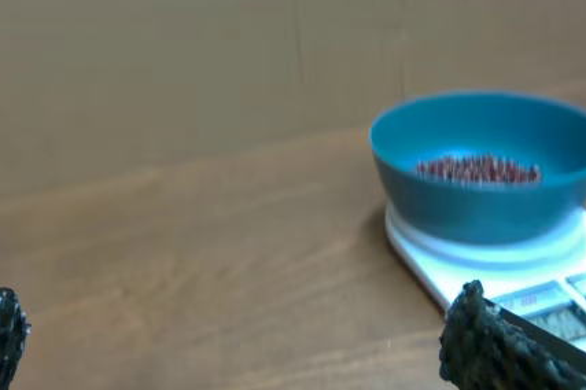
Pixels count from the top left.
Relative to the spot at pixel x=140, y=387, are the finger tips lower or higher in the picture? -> higher
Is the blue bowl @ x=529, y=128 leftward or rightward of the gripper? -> right
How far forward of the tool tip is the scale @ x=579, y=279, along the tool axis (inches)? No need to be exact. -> ~6 in
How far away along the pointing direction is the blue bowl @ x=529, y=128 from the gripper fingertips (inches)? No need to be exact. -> ~11 in
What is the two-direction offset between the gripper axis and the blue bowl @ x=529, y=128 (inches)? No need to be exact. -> right by 10 in and down by 3 in
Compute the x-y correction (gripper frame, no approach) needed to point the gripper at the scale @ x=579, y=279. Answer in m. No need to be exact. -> right by 0.23 m and down by 0.14 m
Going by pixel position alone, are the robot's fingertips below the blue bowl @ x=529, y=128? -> yes
